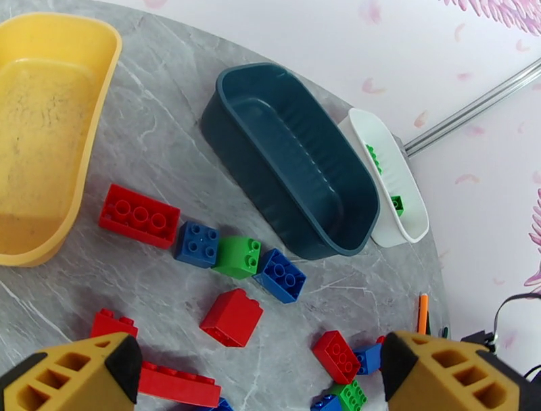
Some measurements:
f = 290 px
depth of the long red brick near (138, 216)
(in mm)
Answer:
216 mm
Work out how far the red cube near (232, 317) is from the long red brick near (138, 216). (in mm)
Answer:
110 mm
Which is closer: the red cube near (232, 317), the surface at (476, 275)?
Answer:
the red cube near (232, 317)
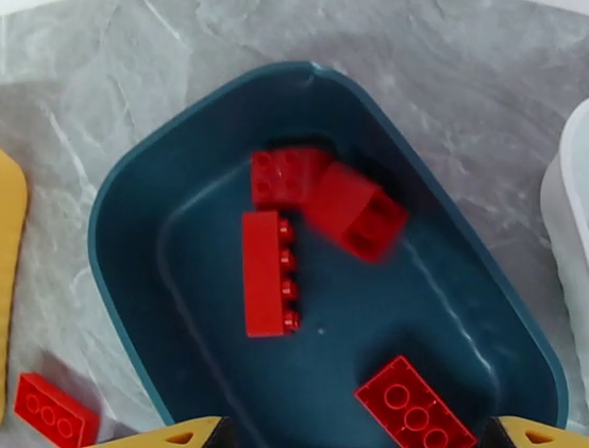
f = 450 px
depth of the dark teal tray near (120, 211)
(in mm)
Answer:
232 mm
Work out how far the dark teal tray near (120, 211) is from the surface at (157, 394). (in mm)
Answer:
100 mm
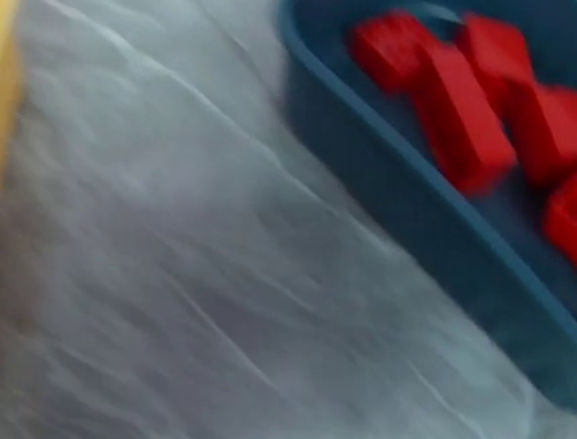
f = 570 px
depth of the surface at (415, 224)
(in mm)
Answer:
214 mm
Work out how far the dark teal tray near (417, 216) is from the surface at (415, 224). (in mm)
Answer:
7 mm
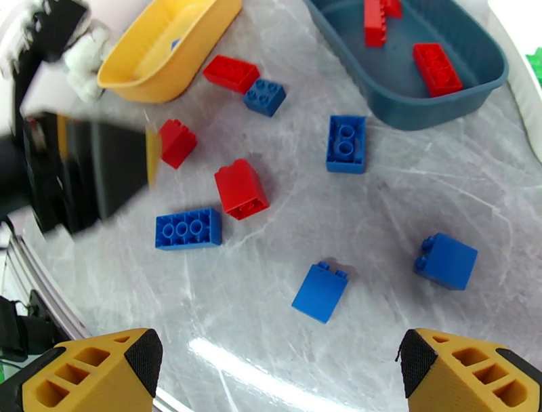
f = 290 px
depth of the teal container near (406, 101)
(in mm)
Answer:
182 mm
Work out how far the small blue lego near (320, 293) is from the surface at (391, 368). (in mm)
Answer:
93 mm
